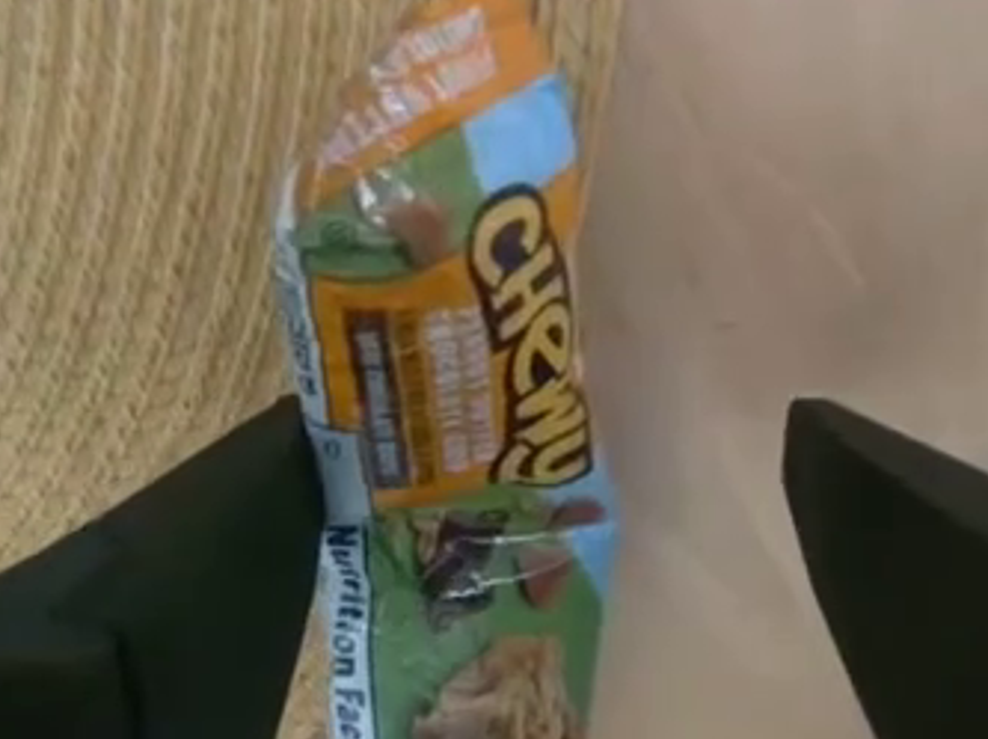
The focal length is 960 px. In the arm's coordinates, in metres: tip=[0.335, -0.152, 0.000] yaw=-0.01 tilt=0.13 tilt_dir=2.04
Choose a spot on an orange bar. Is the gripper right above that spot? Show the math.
Orange bar: at (464, 414)
Going straight down, the gripper lands at: (557, 464)
Gap right in the image ≈ -0.010 m
Gap up in the image ≈ 0.013 m
Image right, in the arm's axes = (cos(yaw), sin(yaw)) = (cos(-0.01), sin(-0.01)) = (1.000, -0.010)
Image up, in the arm's axes = (-sin(yaw), cos(yaw)) = (0.010, 1.000)
Move = gap right · image right + gap up · image up = -0.010 · (1.000, -0.010) + 0.013 · (0.010, 1.000) = (-0.010, 0.013) m
Target = tip + move = (0.335, -0.152) + (-0.010, 0.013) = (0.325, -0.139) m
Distance to move = √((-0.010)² + 0.013²) = 0.016 m
Lined up (within 0.02 m)? 0.016 < 0.02, so yes
